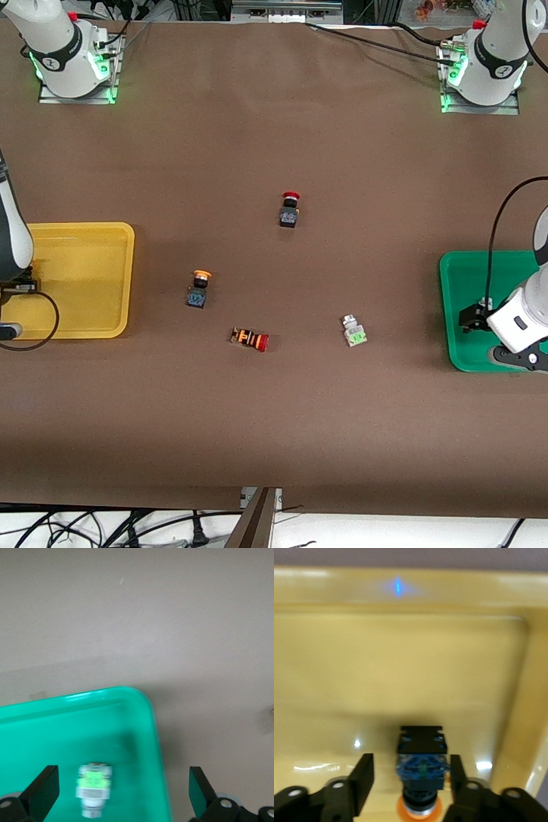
jaws-to-yellow button seen at (x=421, y=762) translation: right by 0.2 in, then up by 0.3 in, then back by 0.4 in
